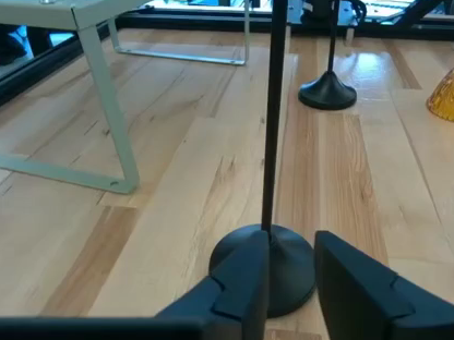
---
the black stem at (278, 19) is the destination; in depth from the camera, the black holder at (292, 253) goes closer
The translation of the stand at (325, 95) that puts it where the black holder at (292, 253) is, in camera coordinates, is 6 cm left, 15 cm down and 19 cm back.
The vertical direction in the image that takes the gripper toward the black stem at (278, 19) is up.
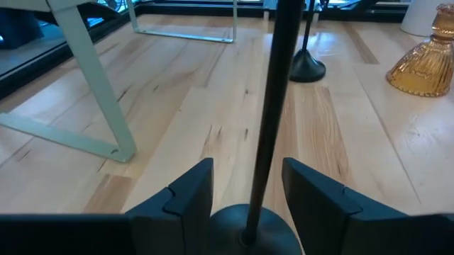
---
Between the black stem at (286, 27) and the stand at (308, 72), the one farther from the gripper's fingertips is the stand.
